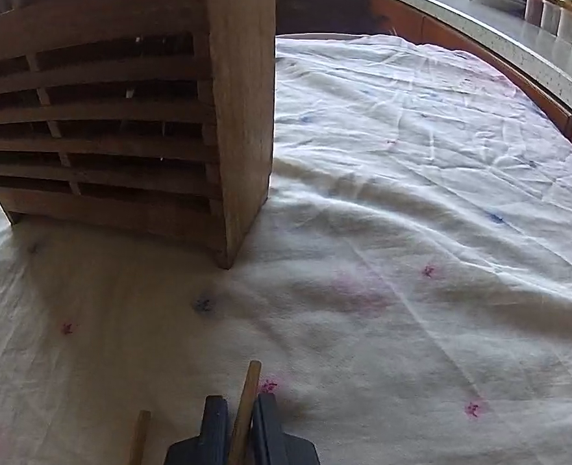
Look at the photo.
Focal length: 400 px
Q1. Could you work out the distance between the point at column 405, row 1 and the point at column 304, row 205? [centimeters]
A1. 73.0

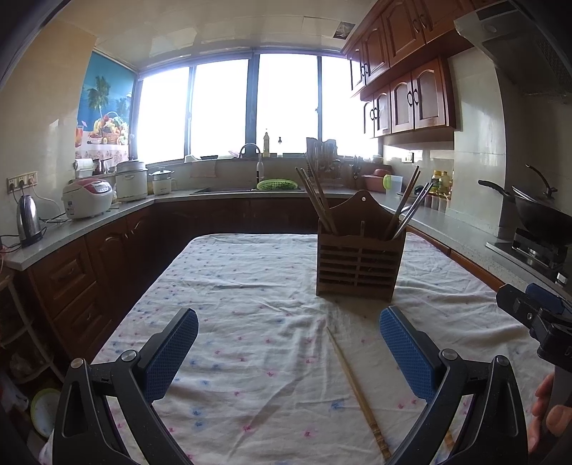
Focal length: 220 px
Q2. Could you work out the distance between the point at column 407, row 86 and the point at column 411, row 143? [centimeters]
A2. 57.5

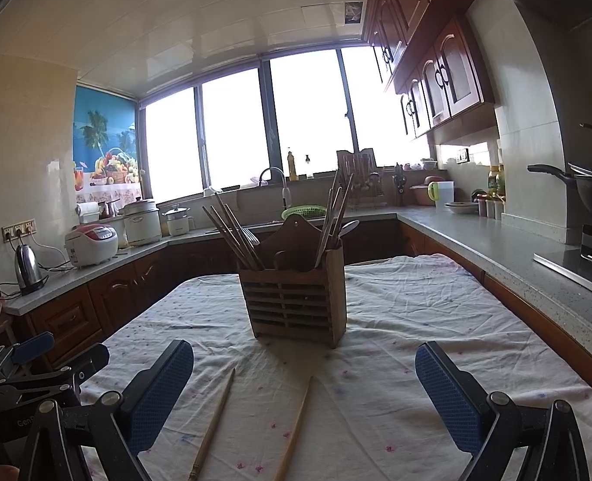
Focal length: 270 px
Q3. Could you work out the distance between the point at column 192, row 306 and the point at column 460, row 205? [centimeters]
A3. 111.1

